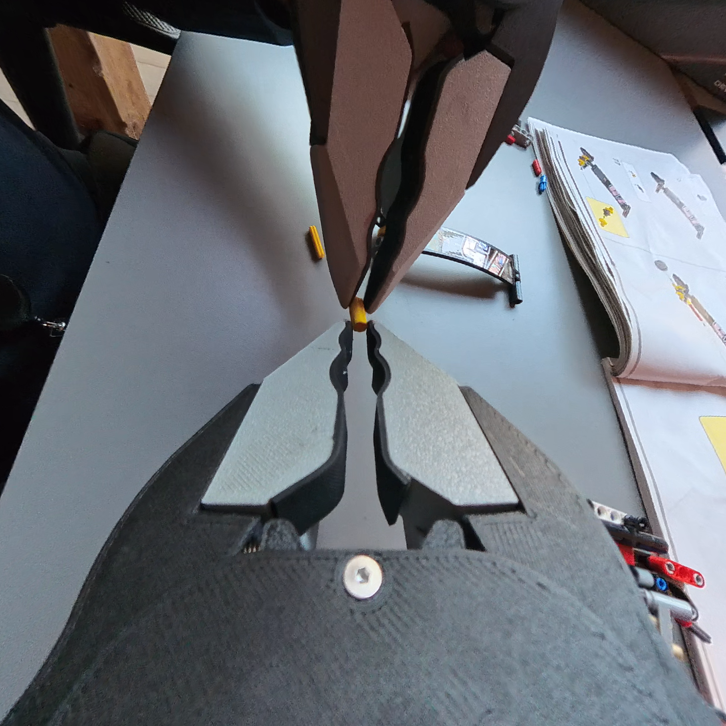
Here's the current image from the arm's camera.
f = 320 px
Question: Estimate how far from the lens the surface at x=636, y=198 is. No need to be exact.
Answer: 12 inches.

Question: Depth estimate for the surface at x=128, y=472, please. No need to be exact.
Answer: 6 inches.

Question: Checking: how far is the surface at x=679, y=258 from my camera right now? No need to be exact.
Answer: 11 inches.

Question: Looking at this photo, what's the depth of the surface at x=710, y=164? No need to be exact.
Answer: 15 inches.

Question: Looking at this photo, is the surface at x=718, y=279 or the surface at x=671, y=191 farther from where the picture was taken?
Answer: The surface at x=671, y=191.

Question: how far away is the surface at x=24, y=478 from the camera in this shot
No need to be exact.
Answer: 5 inches.

